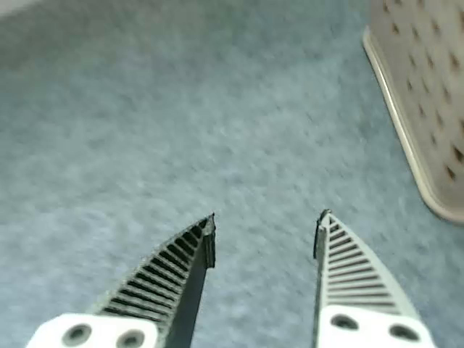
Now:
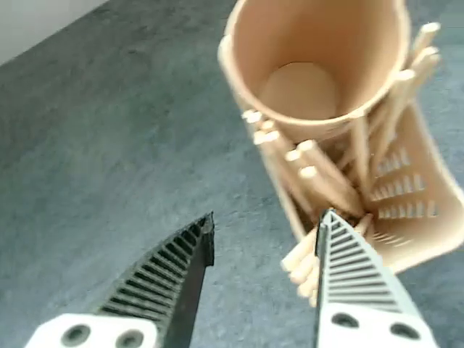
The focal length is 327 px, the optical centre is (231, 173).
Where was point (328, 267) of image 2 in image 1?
on the gripper
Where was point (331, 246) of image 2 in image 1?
on the gripper
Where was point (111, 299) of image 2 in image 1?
on the gripper
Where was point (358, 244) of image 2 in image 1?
on the gripper
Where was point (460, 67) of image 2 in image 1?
out of view
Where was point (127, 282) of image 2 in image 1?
on the gripper
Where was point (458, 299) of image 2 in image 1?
out of view
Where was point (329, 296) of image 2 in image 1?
on the gripper
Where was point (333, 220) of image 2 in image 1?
on the gripper
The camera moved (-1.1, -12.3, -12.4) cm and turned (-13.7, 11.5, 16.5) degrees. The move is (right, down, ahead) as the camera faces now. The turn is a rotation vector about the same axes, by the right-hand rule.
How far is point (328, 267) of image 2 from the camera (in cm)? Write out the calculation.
Same point in image 1: it moves with the camera, so can't triangulate
Depth ≈ 9.6 cm
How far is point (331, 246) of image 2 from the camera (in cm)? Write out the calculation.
Same point in image 1: it moves with the camera, so can't triangulate
Depth ≈ 10.6 cm
